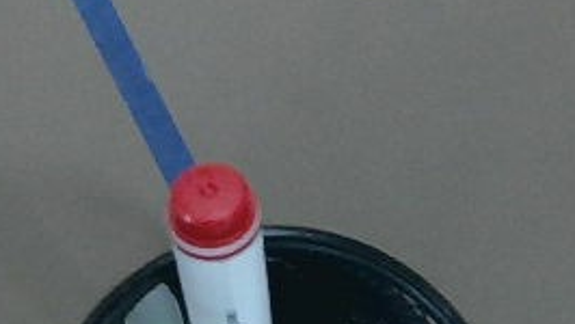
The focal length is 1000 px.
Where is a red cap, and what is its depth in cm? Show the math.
Location: (212, 208)
Edges: (214, 165), (214, 255)
Span in pixels = 255 - 165 = 90 px
Real span ≈ 1.5 cm
Depth = focal length × real span / span in pixels = 1000 × 1.5 / 90 = 16.7 cm
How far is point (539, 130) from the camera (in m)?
0.294
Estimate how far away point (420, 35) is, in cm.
29.6
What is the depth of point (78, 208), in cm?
28.4
